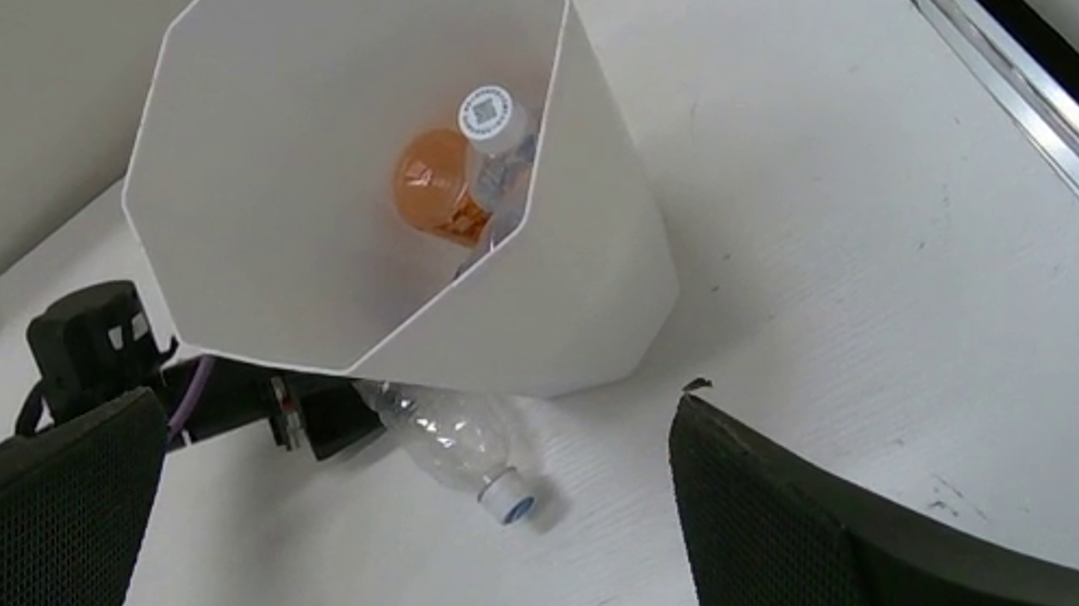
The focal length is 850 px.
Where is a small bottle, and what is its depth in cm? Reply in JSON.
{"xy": [452, 435], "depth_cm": 59.5}
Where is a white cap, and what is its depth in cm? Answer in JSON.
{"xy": [496, 122], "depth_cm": 41.4}
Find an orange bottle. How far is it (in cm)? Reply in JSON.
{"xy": [433, 198], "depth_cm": 51.5}
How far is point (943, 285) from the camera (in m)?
0.483
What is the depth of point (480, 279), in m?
0.304
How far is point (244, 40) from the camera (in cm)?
41.9
